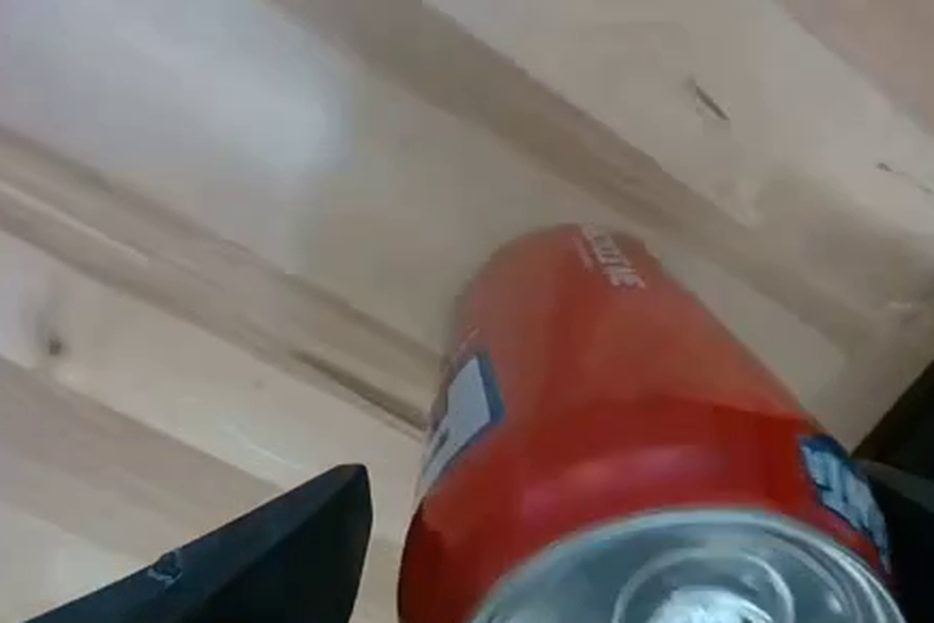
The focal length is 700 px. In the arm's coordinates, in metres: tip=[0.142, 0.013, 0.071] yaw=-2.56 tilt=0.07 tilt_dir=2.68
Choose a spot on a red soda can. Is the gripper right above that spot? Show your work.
Red soda can: pixel (652, 619)
Where the gripper would land: (621, 502)
Offset right in the image: about -0.002 m
Offset up in the image: about 0.008 m (as if seen from straight overhead; perspective puts the point's pixel below the landing spot)
Image right, in the arm's axes = (cos(yaw), sin(yaw)) = (cos(-2.56), sin(-2.56)) = (-0.836, -0.549)
Image up, in the arm's axes = (-sin(yaw), cos(yaw)) = (0.549, -0.836)
Move = offset right * image right + offset up * image up = -0.002 * (-0.836, -0.549) + 0.008 * (0.549, -0.836) = (0.006, -0.006) m
New position = tip + move = (0.142, 0.013) + (0.006, -0.006) = (0.148, 0.007) m
Distance to move = sqrt(0.006^2 + (-0.006)^2) = 0.008 m
Lined up (within 0.02 m)? 0.008 < 0.02, so yes
